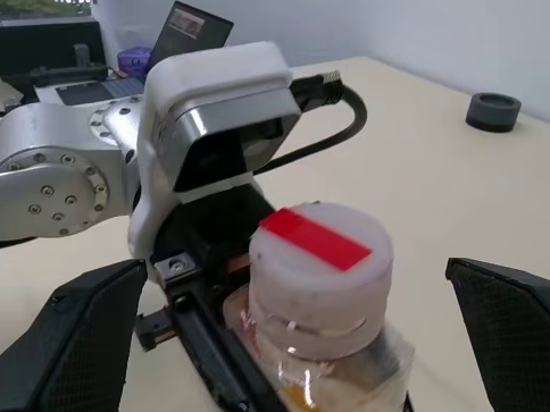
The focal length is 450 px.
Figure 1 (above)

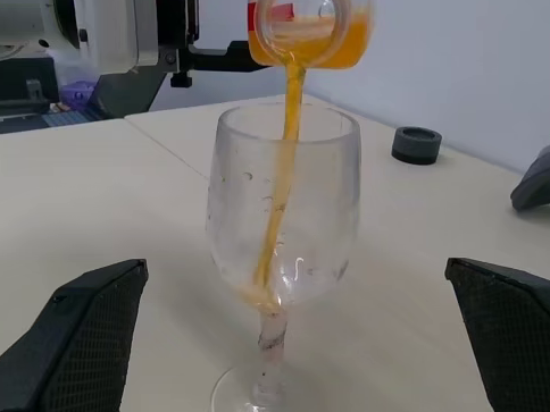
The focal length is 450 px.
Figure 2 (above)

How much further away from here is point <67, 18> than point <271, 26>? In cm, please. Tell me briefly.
Close to 5.6cm.
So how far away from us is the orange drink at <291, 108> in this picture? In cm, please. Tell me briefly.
18.5cm, roughly.
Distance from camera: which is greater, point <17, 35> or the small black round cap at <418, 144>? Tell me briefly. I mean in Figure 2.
The small black round cap at <418, 144> is farther.
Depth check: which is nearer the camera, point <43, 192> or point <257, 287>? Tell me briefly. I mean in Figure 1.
Point <257, 287>, it seems.
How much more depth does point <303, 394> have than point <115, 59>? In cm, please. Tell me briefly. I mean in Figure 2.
6.7cm behind.
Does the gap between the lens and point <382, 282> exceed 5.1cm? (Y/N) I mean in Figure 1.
Y
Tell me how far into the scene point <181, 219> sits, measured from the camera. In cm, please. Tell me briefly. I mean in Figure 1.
17.4cm or so.
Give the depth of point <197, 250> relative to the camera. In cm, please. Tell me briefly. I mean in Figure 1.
Looks like 16.3cm.
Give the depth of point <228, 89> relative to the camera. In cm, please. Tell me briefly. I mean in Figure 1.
Around 13.7cm.
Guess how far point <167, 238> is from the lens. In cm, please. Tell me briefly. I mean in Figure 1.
About 17.8cm.
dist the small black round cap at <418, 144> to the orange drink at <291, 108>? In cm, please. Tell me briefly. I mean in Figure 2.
Estimated: 51.5cm.
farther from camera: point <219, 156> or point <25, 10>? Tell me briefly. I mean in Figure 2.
Looks like point <25, 10>.
